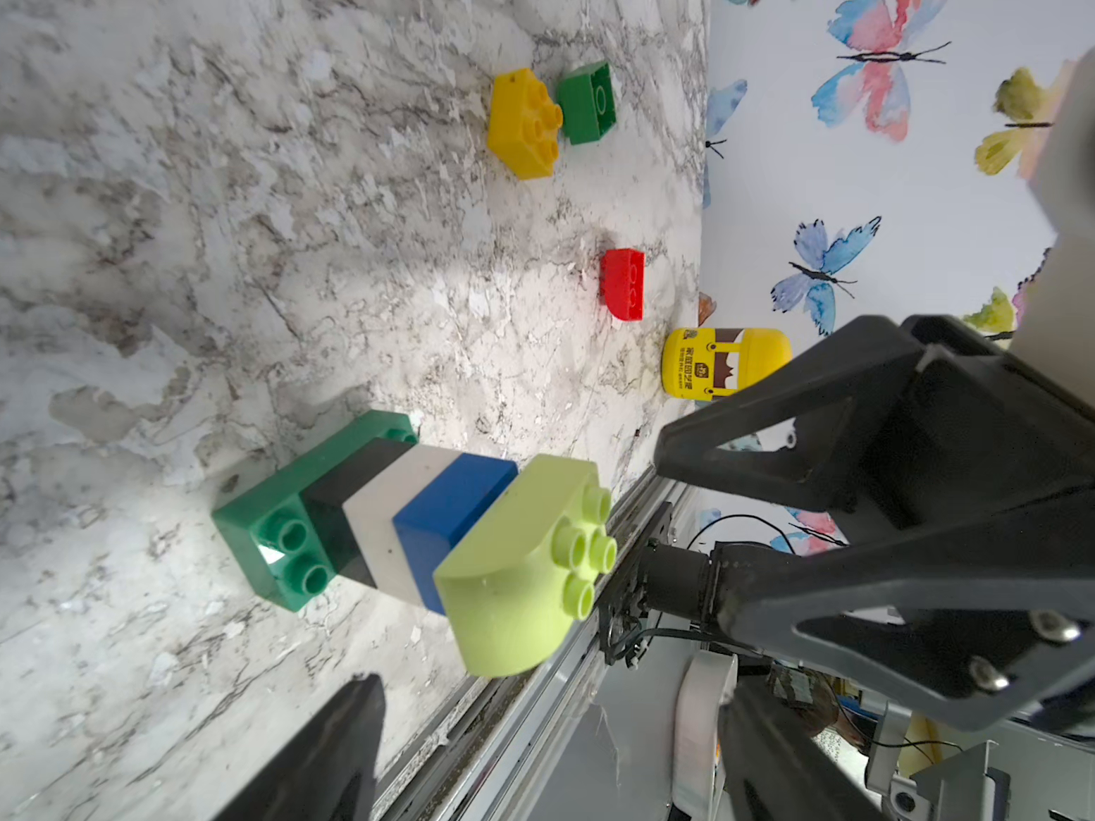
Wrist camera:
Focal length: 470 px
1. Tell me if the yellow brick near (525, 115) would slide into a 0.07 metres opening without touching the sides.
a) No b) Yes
b
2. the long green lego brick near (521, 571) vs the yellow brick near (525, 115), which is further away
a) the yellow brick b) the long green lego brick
a
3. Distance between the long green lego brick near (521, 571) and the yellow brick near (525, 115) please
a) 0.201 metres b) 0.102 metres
a
